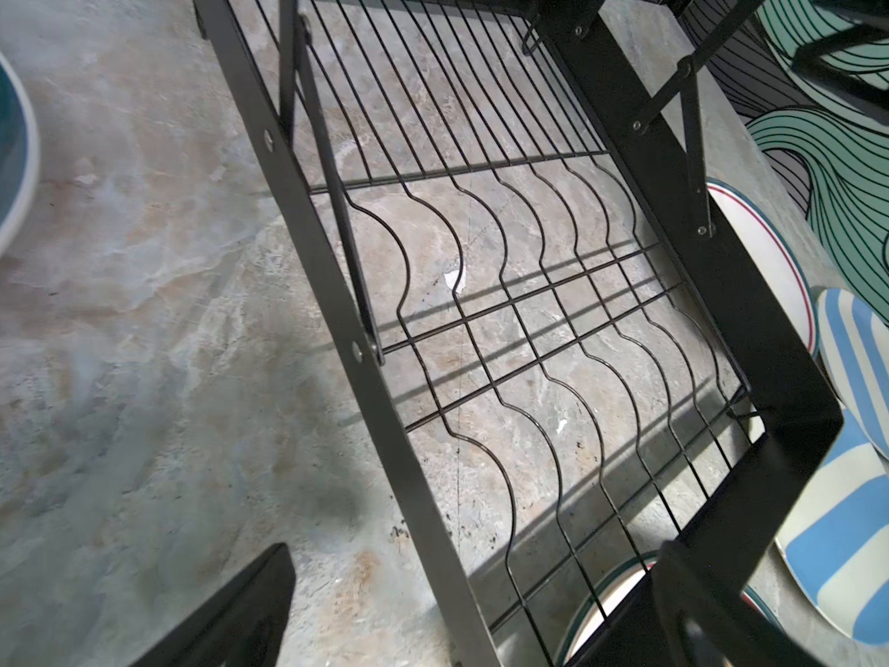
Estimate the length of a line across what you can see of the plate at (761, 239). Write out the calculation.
Actual size ≈ 16.9 cm
Edges: (725, 183), (817, 329)
Size in pixels = √((817 − 725)² + (329 − 183)²) = 173 px
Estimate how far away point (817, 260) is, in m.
0.480
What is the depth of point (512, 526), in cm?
19.8
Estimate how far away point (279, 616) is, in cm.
8.5
